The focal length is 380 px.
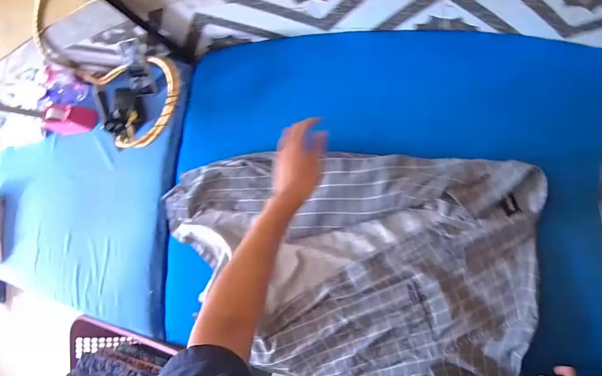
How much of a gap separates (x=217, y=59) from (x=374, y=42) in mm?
372

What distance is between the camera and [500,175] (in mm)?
574

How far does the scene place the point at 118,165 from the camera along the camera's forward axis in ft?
3.024

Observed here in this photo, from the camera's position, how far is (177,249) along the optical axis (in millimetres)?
790

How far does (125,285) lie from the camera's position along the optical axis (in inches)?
33.25

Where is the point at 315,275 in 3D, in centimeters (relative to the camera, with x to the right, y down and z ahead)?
(2.5, 16.0, 68.3)

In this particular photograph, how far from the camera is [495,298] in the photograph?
0.553m

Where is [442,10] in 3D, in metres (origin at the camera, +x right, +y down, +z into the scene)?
(0.250, -0.346, 0.628)

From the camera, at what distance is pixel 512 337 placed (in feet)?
1.672

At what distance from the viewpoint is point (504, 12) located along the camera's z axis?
57.1 centimetres

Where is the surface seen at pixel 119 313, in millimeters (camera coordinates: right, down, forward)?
(-465, 290, 835)

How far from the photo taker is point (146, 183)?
87.0 centimetres

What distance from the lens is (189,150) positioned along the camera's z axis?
86.0cm
